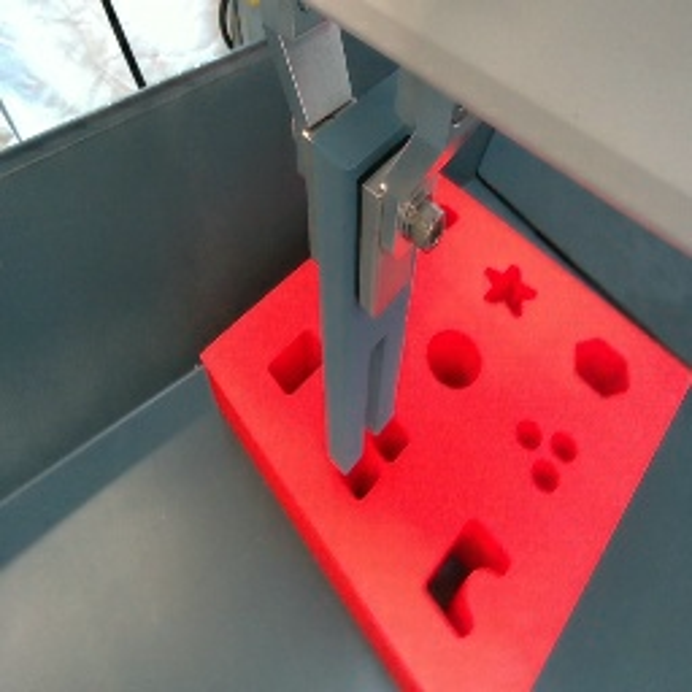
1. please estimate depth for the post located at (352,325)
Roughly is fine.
Approximately 6 in
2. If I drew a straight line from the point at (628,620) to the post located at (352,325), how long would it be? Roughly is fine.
Approximately 9 in
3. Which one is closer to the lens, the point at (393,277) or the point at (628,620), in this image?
The point at (393,277)
